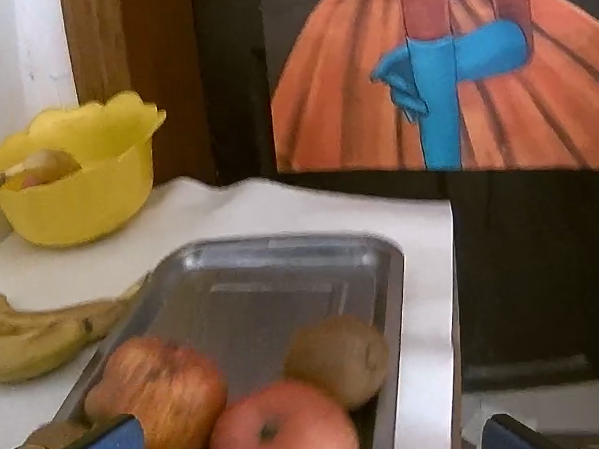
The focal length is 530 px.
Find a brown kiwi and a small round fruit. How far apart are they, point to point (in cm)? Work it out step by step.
Brown kiwi: at (340, 355), depth ≈ 27.1 cm
Small round fruit: at (285, 447), depth ≈ 22.5 cm
Offset in the image plane ≈ 4.4 cm
Depth offset = 27.1 − 22.5 = 4.6 cm
Straight-line distance = √(offset in the image plane² + depth offset²) = √(4.4² + 4.6²) = 6.4 cm
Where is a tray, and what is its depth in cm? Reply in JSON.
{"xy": [235, 298], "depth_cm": 41.2}
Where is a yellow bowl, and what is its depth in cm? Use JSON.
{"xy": [83, 206], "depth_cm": 46.0}
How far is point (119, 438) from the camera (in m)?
0.11
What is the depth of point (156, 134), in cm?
64.4
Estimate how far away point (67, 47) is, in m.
0.54
